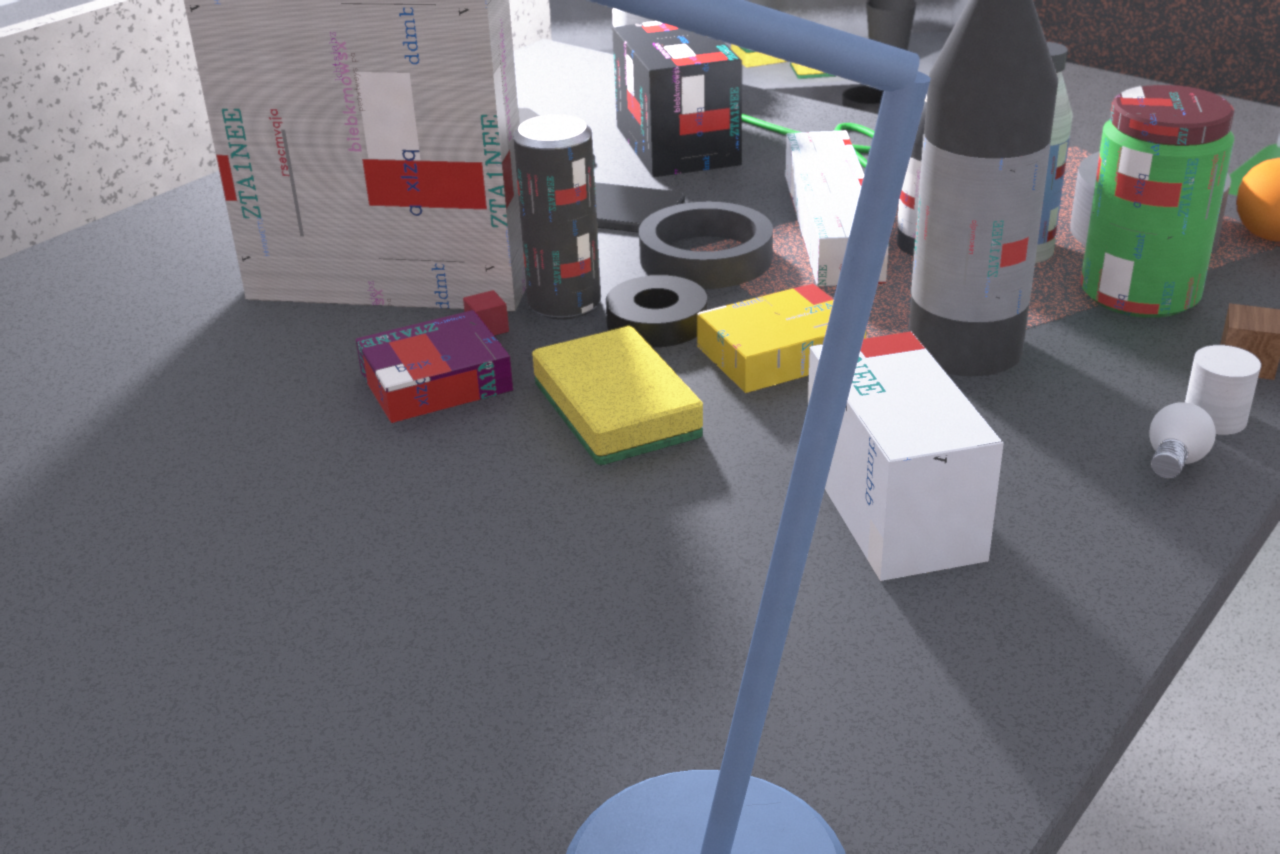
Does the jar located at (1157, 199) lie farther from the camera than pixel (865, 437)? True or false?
true

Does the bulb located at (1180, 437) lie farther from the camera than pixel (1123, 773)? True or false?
false

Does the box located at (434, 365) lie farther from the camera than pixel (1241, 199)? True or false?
false

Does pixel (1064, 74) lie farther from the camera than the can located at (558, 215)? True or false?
true

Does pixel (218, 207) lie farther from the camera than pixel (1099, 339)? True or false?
true

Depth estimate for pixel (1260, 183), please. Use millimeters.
1041 millimetres

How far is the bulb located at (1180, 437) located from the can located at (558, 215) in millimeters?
419 millimetres

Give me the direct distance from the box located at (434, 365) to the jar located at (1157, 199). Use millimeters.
481 millimetres

